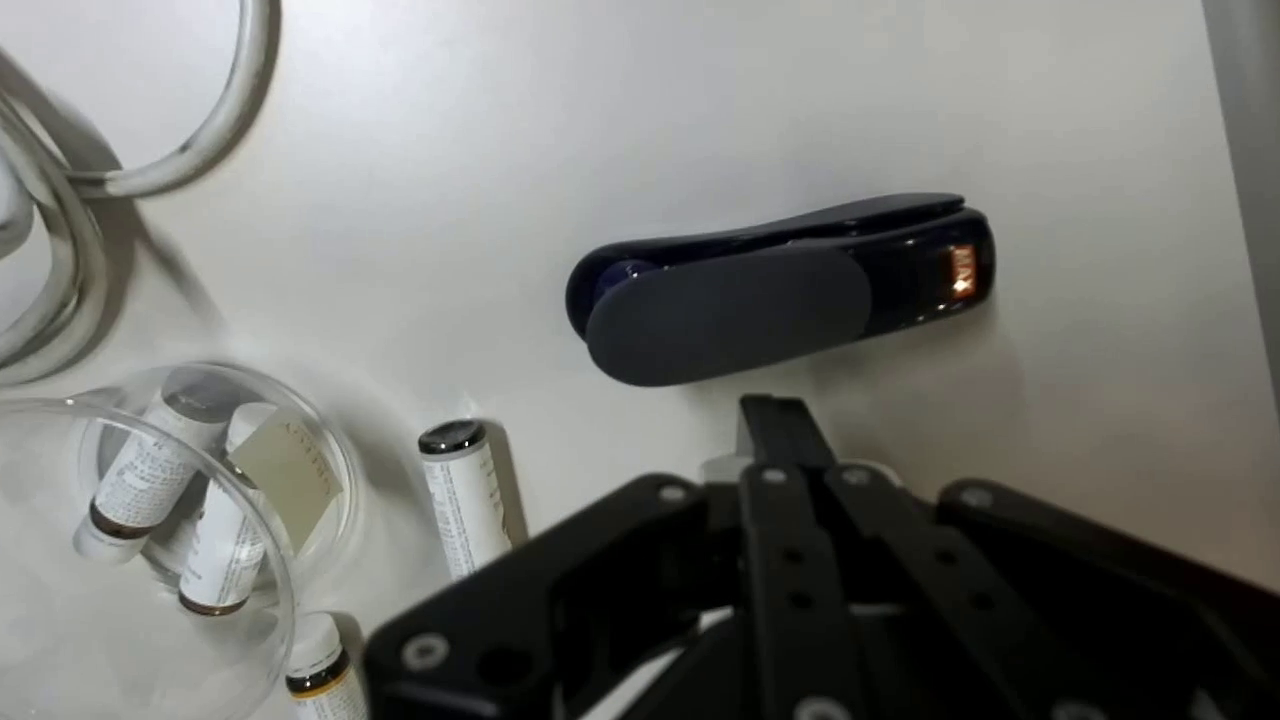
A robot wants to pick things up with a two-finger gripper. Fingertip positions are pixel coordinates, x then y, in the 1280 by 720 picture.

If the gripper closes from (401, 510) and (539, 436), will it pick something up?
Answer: No

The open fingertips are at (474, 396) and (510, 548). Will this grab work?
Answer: Yes

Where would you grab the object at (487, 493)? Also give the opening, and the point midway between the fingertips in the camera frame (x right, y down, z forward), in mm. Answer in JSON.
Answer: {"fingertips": [[451, 387], [486, 574]], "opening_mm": 77, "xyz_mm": [-65, 45, 275]}

